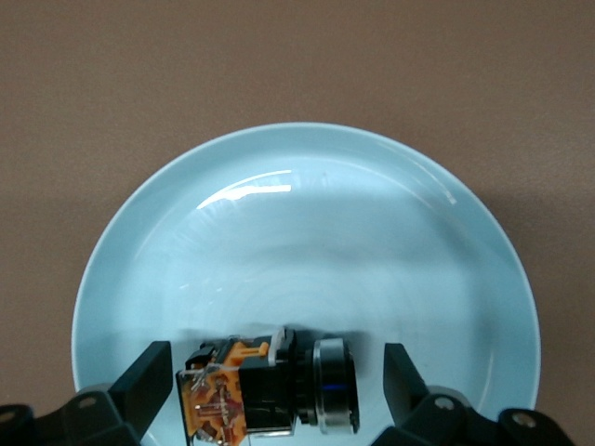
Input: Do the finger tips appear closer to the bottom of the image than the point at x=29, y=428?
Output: No.
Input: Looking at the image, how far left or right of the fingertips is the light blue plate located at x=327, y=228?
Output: 0.9 in right, roughly.
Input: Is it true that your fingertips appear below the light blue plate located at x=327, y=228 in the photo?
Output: Yes.
